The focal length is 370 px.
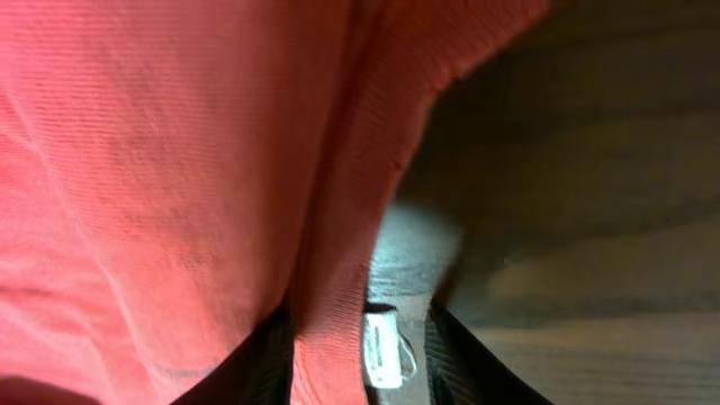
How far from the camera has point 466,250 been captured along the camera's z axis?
83 mm

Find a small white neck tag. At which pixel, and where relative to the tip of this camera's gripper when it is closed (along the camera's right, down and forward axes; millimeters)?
[383, 349], offset (8, 8, 10)

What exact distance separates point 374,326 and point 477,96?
0.213ft

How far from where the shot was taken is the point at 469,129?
0.229 feet

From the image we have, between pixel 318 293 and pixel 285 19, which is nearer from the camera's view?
pixel 285 19

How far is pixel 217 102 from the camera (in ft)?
0.23

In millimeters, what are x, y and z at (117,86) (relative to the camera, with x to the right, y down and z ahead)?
(-45, -22, 68)

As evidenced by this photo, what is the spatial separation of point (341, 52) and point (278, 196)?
3.3 cm

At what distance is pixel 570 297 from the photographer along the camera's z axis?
0.09m

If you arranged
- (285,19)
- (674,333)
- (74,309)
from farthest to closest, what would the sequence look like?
1. (74,309)
2. (674,333)
3. (285,19)

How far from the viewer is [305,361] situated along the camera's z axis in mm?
105

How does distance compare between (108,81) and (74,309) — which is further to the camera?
(74,309)

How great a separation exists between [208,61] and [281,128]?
0.69 inches

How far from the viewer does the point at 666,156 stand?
0.216ft

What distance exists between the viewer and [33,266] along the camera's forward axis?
10.9 cm

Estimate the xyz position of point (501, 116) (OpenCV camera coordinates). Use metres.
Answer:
(0.027, -0.016, 0.068)

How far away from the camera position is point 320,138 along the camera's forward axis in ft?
0.25

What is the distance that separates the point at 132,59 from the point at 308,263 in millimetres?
56
